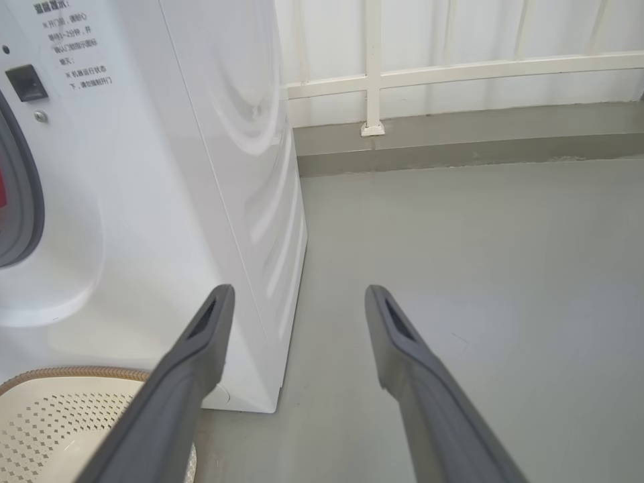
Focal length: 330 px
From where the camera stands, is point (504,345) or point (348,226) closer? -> Point (504,345)
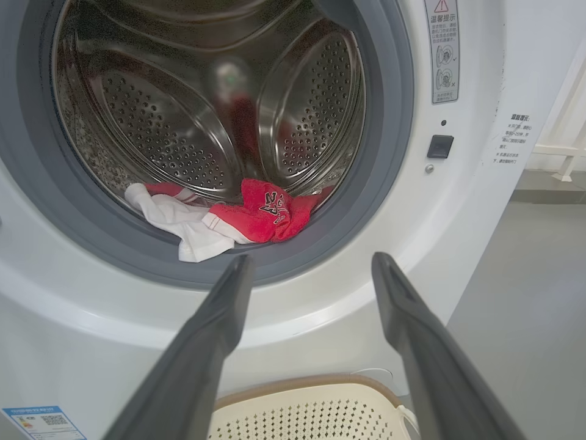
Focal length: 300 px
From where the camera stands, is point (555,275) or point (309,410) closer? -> Point (309,410)
